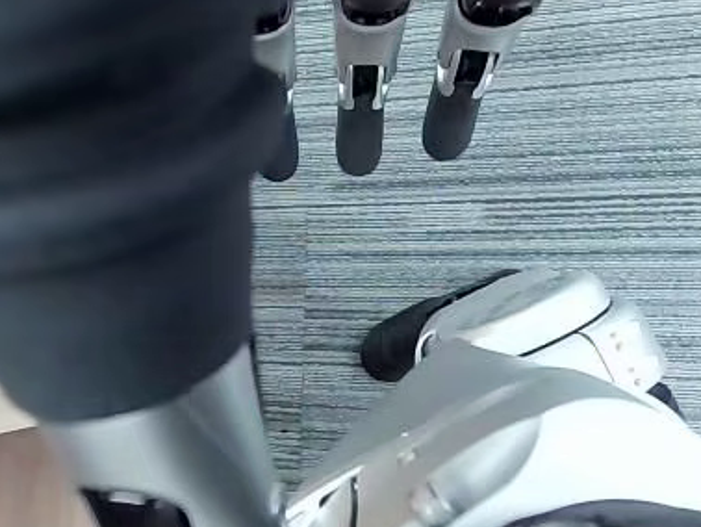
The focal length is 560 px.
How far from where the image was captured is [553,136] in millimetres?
606

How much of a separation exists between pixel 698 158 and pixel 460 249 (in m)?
0.234

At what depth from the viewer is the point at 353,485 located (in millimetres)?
111

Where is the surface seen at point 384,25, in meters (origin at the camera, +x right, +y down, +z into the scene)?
(0.008, -0.059, 0.146)

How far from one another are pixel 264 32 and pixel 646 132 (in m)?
0.576

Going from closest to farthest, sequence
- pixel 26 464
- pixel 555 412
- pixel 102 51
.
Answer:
pixel 102 51, pixel 555 412, pixel 26 464

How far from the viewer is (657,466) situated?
3.73 inches

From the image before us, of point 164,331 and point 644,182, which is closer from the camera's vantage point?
point 164,331

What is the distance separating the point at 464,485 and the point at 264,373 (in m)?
0.543

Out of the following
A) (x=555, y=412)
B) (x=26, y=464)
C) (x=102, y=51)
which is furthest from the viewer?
(x=26, y=464)

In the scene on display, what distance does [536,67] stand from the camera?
61.5cm

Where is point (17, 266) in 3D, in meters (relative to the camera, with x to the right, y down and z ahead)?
(-0.026, 0.000, 0.042)

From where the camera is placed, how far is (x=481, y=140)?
24.16 inches

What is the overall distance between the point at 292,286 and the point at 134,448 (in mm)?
570

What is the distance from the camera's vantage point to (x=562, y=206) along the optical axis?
0.594 m

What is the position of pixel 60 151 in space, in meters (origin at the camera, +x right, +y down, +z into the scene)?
(-0.022, -0.008, 0.041)

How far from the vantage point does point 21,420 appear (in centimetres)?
32.0

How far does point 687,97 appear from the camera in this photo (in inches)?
23.35

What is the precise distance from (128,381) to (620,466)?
8.0cm

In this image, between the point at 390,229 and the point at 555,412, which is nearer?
the point at 555,412

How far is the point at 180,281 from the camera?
0.049m
